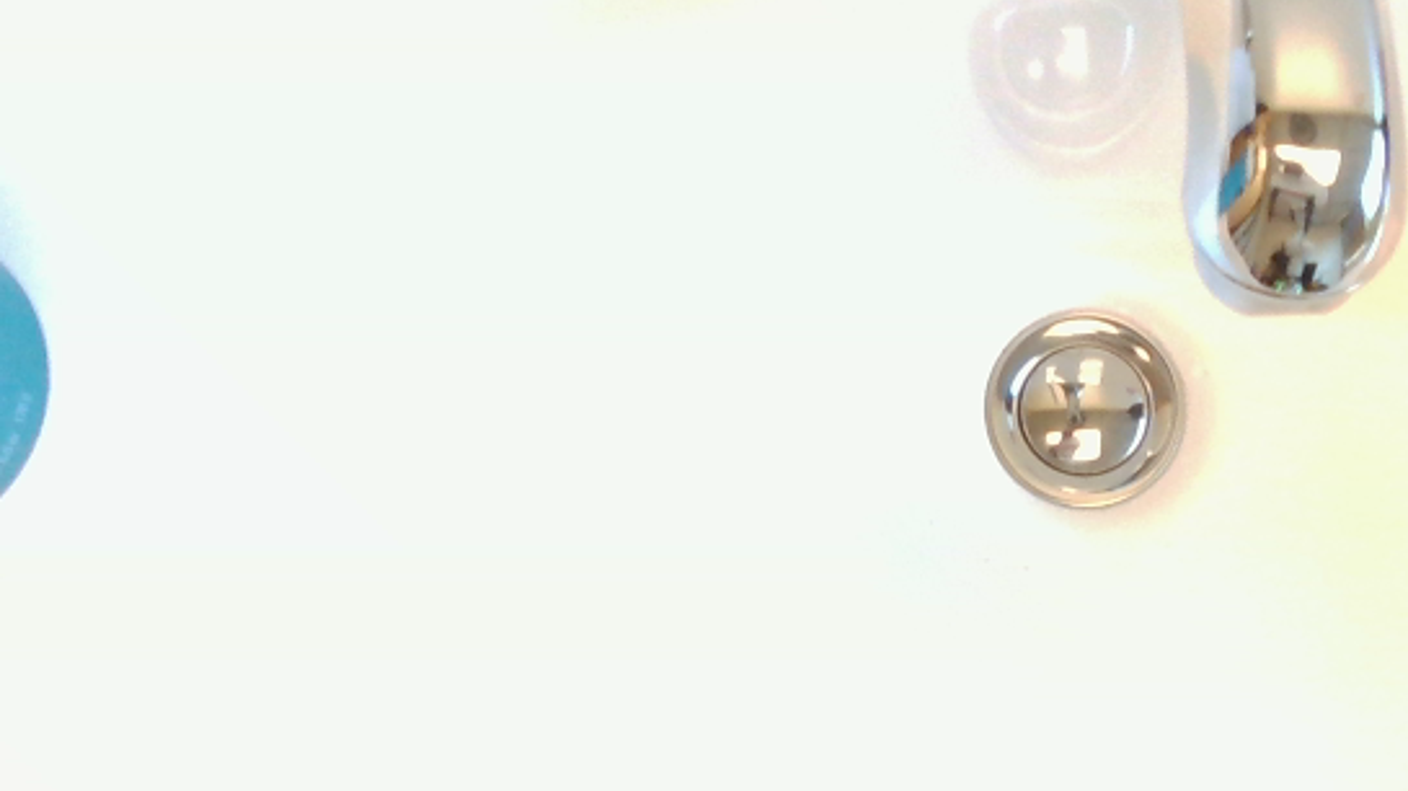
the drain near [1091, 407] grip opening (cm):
6.4
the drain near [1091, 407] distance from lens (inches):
19.9
